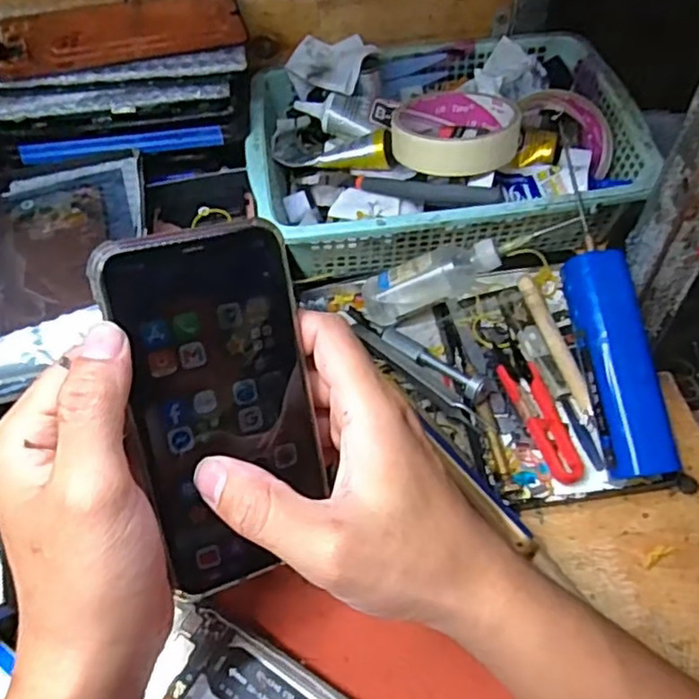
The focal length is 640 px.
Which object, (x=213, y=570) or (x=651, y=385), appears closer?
(x=213, y=570)

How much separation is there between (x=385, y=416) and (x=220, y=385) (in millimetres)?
69

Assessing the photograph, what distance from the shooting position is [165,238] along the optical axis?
9.70 inches

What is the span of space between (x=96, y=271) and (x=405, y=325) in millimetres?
244

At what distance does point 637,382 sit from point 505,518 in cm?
10.7

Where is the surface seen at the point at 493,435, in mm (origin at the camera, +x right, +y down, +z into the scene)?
(86, 52, 383)

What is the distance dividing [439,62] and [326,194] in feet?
0.49

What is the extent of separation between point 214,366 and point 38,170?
0.884 feet

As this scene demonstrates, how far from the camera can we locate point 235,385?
0.876 feet

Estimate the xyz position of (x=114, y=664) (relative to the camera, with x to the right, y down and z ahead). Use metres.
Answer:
(-0.083, 0.111, 0.227)

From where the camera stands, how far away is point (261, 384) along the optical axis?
10.75 inches

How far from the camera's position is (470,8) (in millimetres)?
488

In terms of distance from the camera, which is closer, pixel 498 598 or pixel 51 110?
pixel 498 598

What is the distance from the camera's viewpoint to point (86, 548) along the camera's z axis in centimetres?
21.2

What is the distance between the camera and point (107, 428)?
221mm

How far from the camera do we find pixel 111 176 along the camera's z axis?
1.405ft

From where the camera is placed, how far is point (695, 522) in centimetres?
35.6

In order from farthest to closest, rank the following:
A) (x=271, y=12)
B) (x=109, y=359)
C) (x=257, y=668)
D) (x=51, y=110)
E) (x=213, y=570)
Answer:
(x=271, y=12)
(x=51, y=110)
(x=257, y=668)
(x=213, y=570)
(x=109, y=359)

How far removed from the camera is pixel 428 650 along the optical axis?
32.3 cm

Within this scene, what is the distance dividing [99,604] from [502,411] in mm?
261

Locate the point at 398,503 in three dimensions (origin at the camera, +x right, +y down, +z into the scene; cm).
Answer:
(1.8, 5.8, 24.2)

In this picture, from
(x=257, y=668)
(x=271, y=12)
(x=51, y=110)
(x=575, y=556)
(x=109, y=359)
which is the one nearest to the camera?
(x=109, y=359)

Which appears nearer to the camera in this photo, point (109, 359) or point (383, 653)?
point (109, 359)
